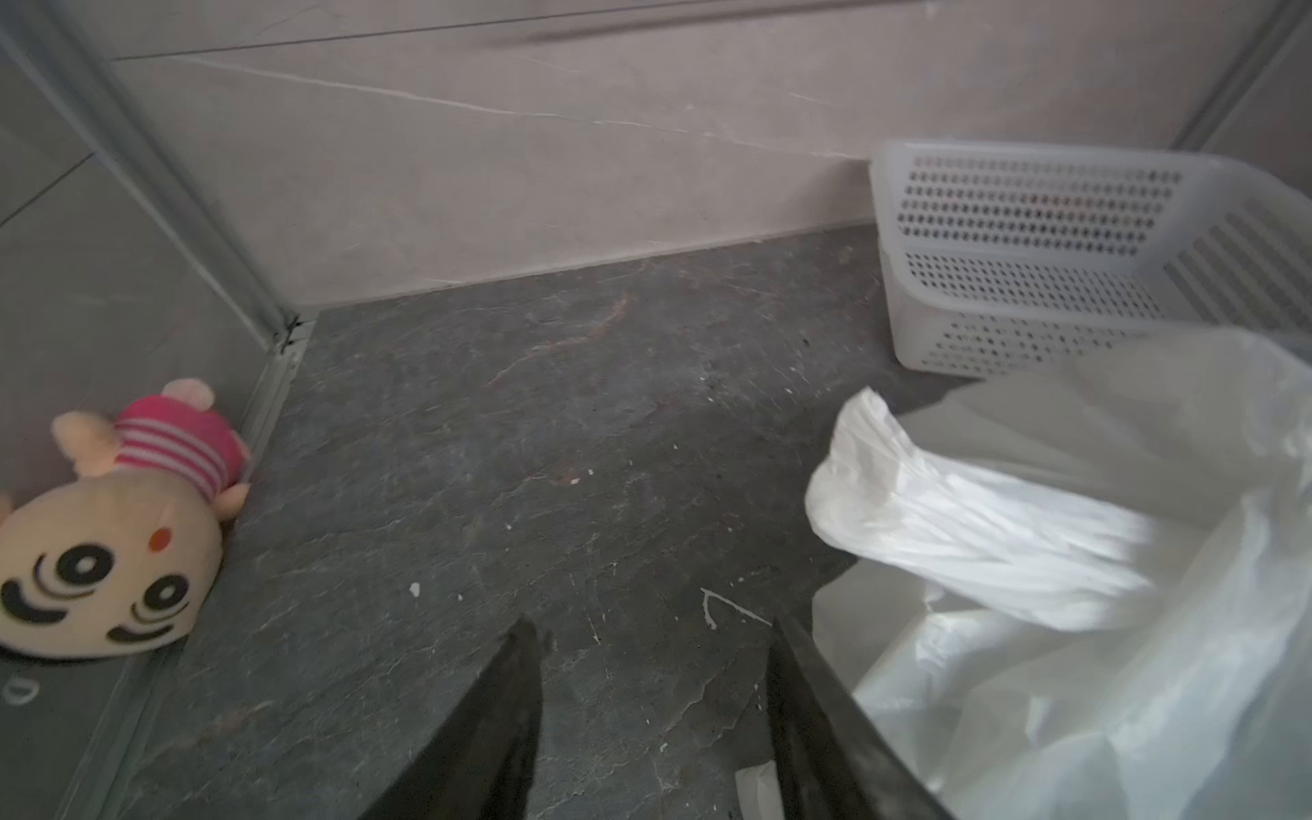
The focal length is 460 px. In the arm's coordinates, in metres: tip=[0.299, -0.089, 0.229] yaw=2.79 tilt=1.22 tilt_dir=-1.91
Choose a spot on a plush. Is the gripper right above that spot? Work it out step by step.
Plush: at (111, 548)
Spot straight below the gripper: (671, 777)
Error right in the picture ~ -0.340 m
Error up in the picture ~ 0.100 m
Picture right, in the arm's axes = (cos(yaw), sin(yaw)) = (cos(2.79), sin(2.79)) = (-0.939, 0.344)
Picture up, in the arm's axes = (-sin(yaw), cos(yaw)) = (-0.344, -0.939)
Move = error right * picture right + error up * picture up = -0.340 * (-0.939, 0.344) + 0.100 * (-0.344, -0.939) = (0.285, -0.211) m
Target = tip + move = (0.299, -0.089) + (0.285, -0.211) = (0.584, -0.300) m
Distance to move = sqrt(0.285**2 + (-0.211)**2) = 0.355 m
Lined up (within 0.02 m)? 0.355 >= 0.02, so no
